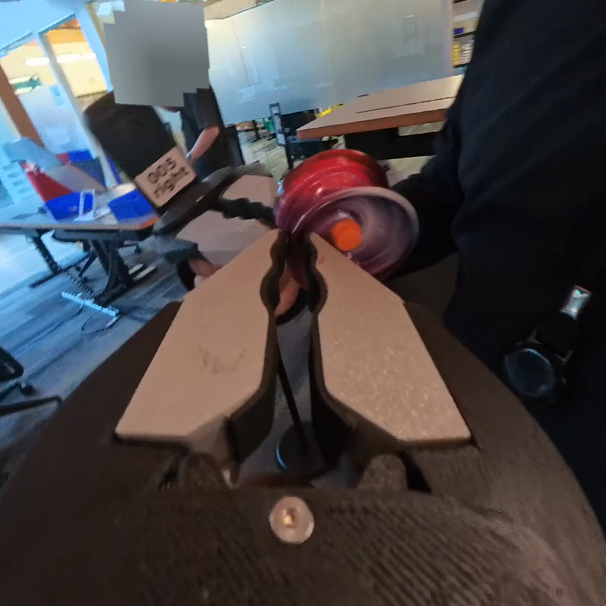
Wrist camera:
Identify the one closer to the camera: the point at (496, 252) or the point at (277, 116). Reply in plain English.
It's the point at (496, 252).

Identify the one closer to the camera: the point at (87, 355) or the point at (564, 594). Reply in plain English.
It's the point at (564, 594).

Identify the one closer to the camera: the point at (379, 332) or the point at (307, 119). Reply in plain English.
It's the point at (379, 332).

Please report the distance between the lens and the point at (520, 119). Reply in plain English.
Estimated at 8.7in.

